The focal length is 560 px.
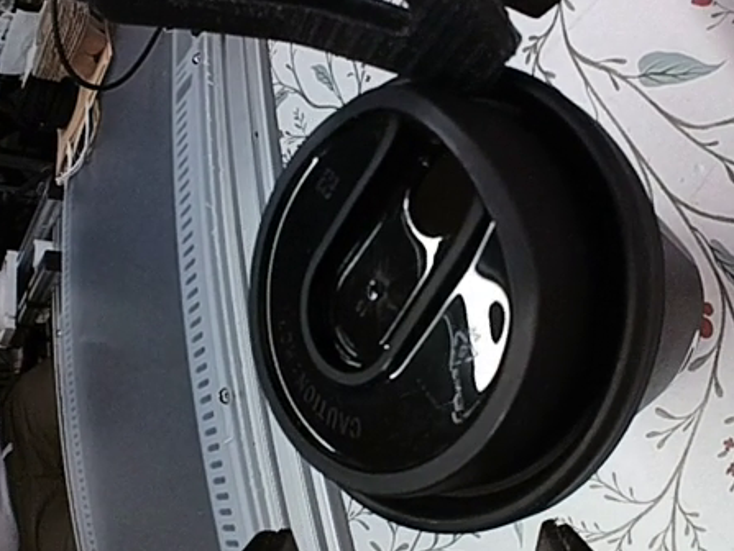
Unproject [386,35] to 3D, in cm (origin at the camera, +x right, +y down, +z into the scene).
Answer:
(0.3, -3.9, 8.5)

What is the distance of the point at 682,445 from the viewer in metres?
0.157

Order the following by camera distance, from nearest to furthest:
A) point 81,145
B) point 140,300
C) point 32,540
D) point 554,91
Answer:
point 554,91 < point 140,300 < point 81,145 < point 32,540

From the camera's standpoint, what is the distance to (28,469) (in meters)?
0.805

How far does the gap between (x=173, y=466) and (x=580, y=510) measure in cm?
32.4

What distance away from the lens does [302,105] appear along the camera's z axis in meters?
0.320

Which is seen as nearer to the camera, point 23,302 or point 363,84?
point 363,84

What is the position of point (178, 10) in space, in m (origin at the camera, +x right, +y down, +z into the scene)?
(-0.036, -0.049, 0.092)

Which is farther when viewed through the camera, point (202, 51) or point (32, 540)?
point (32, 540)

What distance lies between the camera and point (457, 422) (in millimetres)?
81

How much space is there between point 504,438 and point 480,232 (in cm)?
3.0

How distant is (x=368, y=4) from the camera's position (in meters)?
0.087

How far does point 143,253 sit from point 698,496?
1.486 ft

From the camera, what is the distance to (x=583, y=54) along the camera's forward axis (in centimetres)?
19.4

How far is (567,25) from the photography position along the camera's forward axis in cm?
19.9

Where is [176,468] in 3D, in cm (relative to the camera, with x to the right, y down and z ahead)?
(-14.8, 14.8, 39.8)

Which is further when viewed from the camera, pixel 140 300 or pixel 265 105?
pixel 140 300

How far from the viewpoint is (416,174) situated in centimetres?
9.4

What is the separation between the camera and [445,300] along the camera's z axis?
0.085m

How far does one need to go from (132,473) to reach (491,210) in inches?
19.53

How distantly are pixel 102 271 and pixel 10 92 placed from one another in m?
3.283

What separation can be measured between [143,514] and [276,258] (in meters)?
0.441

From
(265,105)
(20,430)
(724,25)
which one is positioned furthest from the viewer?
(20,430)
